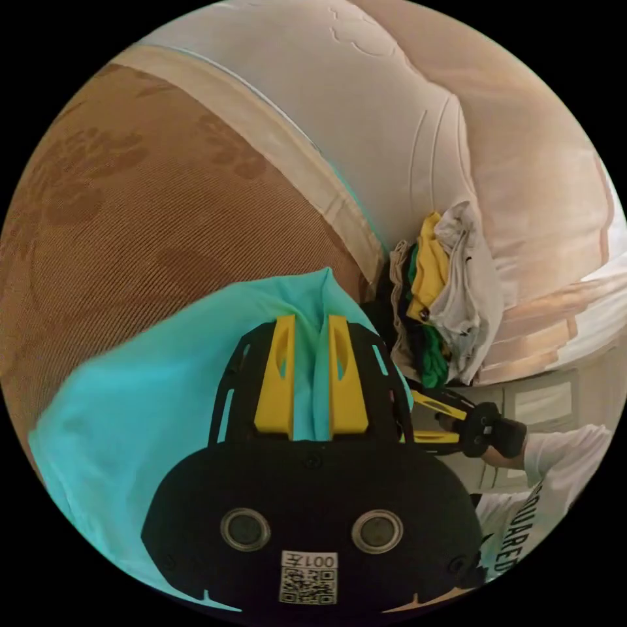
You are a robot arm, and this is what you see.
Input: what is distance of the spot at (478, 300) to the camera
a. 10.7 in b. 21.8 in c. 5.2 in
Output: a
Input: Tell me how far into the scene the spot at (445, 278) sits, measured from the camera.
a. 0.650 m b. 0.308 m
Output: b
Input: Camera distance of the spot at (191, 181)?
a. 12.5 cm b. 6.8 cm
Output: a
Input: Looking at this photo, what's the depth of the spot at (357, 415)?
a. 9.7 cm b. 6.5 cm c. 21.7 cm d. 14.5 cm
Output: b
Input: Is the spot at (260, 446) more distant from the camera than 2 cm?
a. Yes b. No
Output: a
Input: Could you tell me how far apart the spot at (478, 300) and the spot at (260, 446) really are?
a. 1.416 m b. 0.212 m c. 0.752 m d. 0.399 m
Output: d
